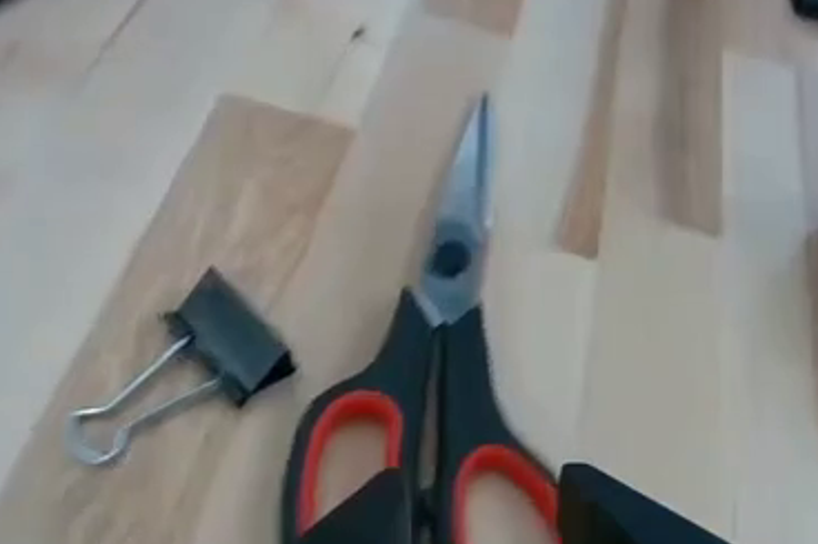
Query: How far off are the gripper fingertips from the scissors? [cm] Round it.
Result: 10 cm.
